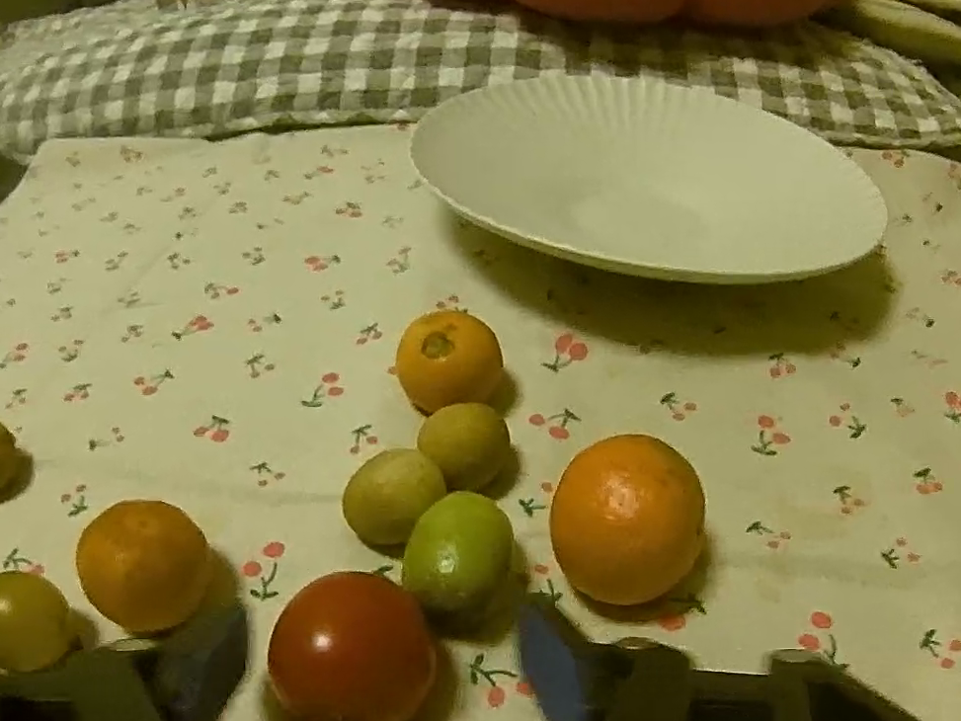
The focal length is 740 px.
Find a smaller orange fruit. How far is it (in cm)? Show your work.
Location: (447, 355)
Edge pixels: (396, 370), (500, 349)
Apparent size = sqrt((500 - 396)**2 + (370 - 349)**2) = 106 px
Actual size ~ 3.3 cm
Distance = focal length * actual size / apparent size = 740 * 3.3 / 106 = 23.0 cm
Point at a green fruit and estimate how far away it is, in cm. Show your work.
Location: (393, 489)
Edge pixels: (356, 534), (424, 455)
Apparent size = sqrt((424 - 356)**2 + (534 - 455)**2) = 104 px
Actual size ~ 2.8 cm
Distance = focal length * actual size / apparent size = 740 * 2.8 / 104 = 19.9 cm
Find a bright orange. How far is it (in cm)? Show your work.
Location: (629, 498)
Edge pixels: (627, 435), (627, 605)
Apparent size = 605 - 435 = 170 px
Actual size ~ 4.1 cm
Distance = focal length * actual size / apparent size = 740 * 4.1 / 170 = 17.8 cm
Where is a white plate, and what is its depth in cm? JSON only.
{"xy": [640, 177], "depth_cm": 33.9}
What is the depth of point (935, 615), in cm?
15.5
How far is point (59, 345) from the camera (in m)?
0.303
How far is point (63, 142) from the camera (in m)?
0.471
